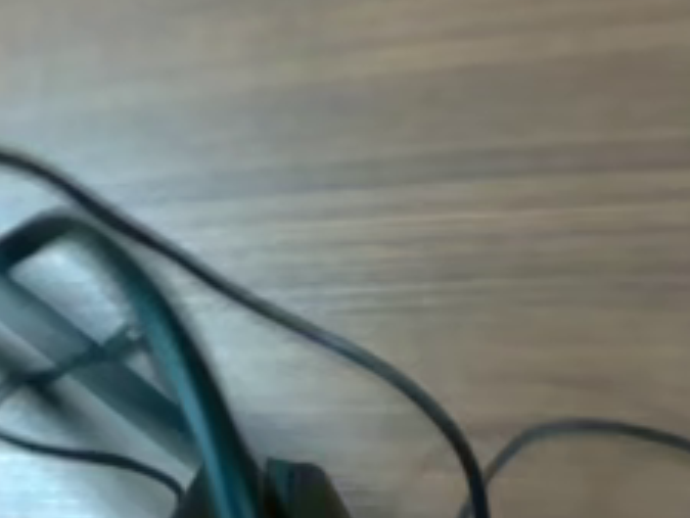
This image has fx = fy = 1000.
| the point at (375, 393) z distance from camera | 39.4 centimetres |
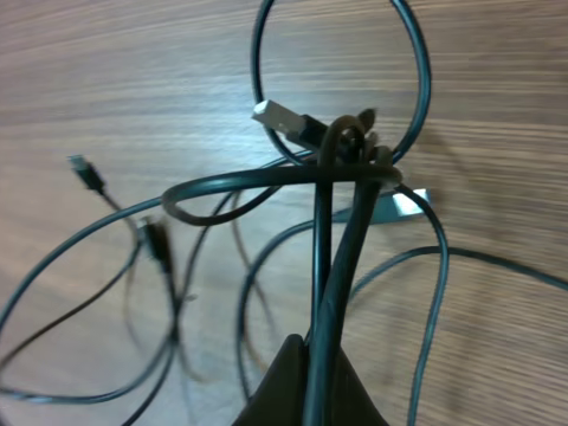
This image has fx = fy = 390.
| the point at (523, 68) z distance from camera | 16.3 centimetres |
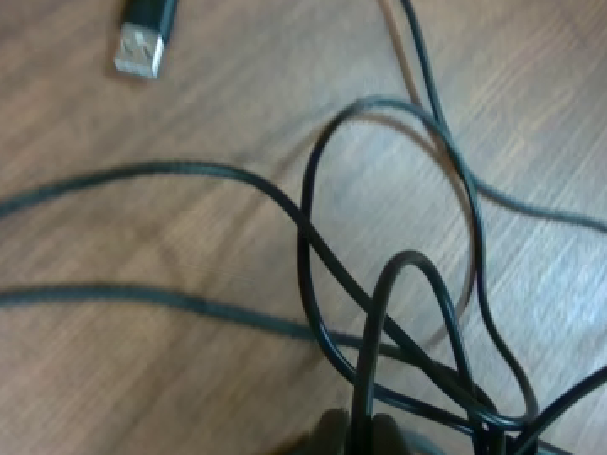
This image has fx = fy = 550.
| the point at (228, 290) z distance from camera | 17.6 centimetres |
